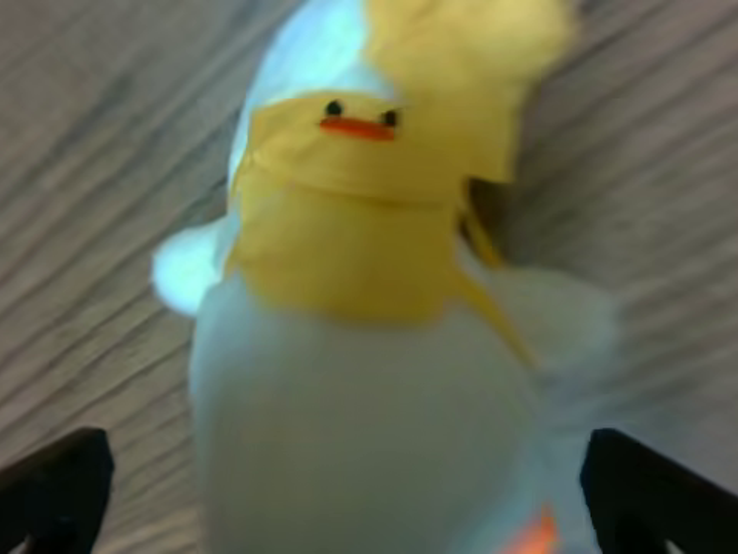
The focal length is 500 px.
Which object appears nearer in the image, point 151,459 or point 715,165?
point 715,165

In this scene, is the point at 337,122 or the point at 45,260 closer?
the point at 337,122

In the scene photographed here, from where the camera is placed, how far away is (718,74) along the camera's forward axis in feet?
0.41

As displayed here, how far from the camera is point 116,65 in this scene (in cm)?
12.9

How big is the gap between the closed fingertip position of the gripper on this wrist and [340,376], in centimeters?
1.5

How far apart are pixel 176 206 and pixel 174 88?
0.104ft

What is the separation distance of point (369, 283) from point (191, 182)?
68 millimetres

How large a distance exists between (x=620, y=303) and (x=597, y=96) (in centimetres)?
5.5

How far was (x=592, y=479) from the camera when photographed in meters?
0.09

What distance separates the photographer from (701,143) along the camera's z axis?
128 mm

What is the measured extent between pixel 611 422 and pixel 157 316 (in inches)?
5.40

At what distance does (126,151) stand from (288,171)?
0.06m

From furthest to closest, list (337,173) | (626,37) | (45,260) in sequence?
(45,260) > (626,37) > (337,173)

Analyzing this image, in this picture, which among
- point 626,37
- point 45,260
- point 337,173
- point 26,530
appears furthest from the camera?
point 45,260

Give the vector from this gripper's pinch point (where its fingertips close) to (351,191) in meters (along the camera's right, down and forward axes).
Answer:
(0.002, -0.051, 0.004)

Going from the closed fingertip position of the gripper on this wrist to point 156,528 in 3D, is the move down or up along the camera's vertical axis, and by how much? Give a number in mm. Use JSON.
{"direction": "down", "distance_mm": 52}

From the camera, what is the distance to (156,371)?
15.1cm

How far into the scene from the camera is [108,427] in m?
0.16

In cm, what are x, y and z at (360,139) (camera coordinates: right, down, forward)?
(-0.2, -2.7, 10.0)

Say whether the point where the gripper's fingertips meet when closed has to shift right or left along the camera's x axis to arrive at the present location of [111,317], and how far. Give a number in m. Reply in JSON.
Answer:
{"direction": "left", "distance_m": 0.073}

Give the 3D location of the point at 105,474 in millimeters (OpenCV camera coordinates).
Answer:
(-50, 38, 92)

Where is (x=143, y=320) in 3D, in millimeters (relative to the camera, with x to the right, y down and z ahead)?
(-68, 13, 147)

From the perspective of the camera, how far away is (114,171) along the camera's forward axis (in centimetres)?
13.6

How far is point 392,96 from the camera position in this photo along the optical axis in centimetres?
10.2

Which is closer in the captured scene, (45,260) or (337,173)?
(337,173)

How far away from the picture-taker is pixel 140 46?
0.13 metres
